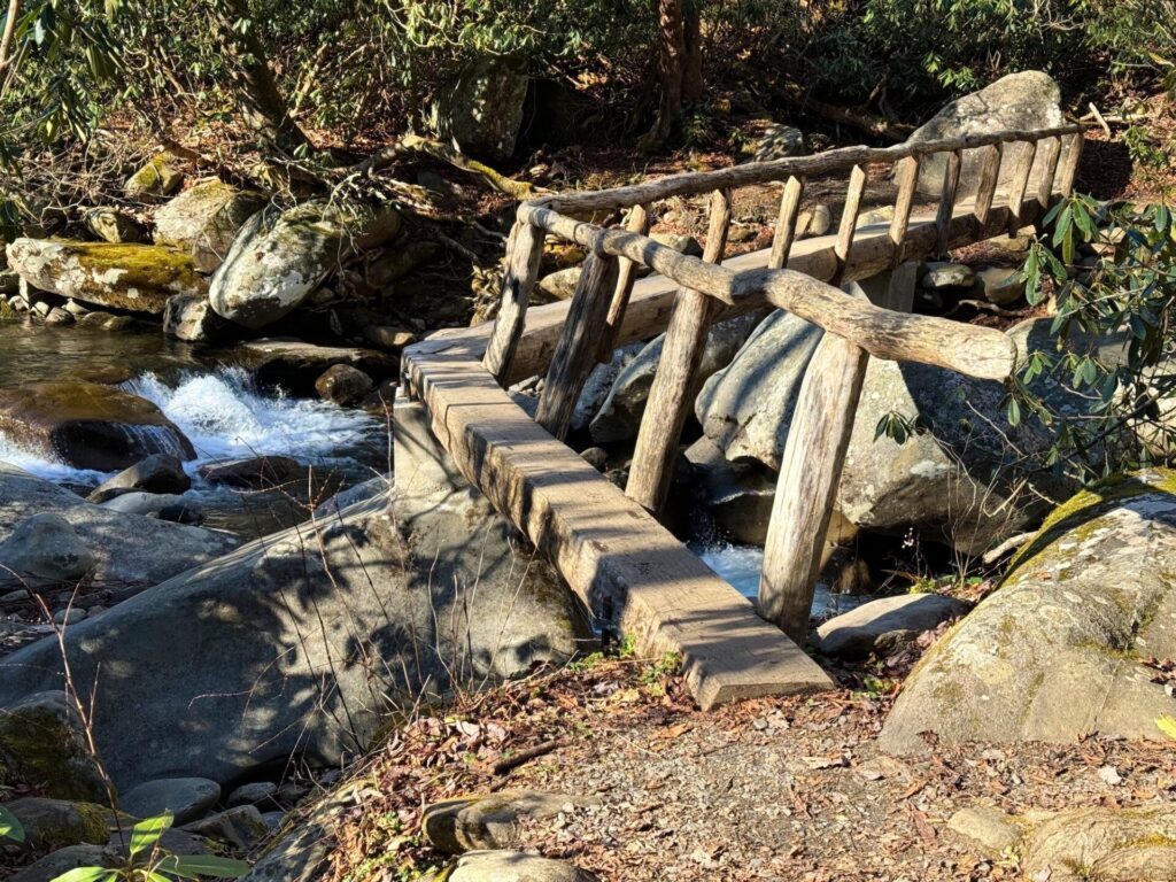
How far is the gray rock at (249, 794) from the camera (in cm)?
544.5
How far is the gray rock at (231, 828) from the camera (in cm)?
465.6
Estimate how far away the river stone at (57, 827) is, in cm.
405.5
